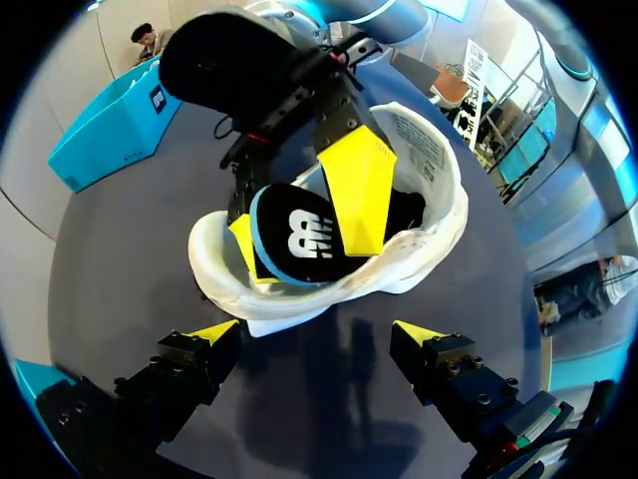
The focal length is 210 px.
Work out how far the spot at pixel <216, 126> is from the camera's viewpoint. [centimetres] It's about 29.8 cm away.
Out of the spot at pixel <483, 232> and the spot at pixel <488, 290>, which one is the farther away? My answer is the spot at pixel <483, 232>.
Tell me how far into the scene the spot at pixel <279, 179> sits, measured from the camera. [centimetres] It's 25.9 cm away.
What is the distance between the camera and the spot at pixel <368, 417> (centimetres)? Depth: 15.5 cm.
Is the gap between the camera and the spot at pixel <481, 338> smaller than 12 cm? no
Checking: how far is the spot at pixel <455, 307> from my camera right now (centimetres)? About 20.5 cm.
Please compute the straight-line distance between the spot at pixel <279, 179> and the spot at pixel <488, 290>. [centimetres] I get 32.5 cm.
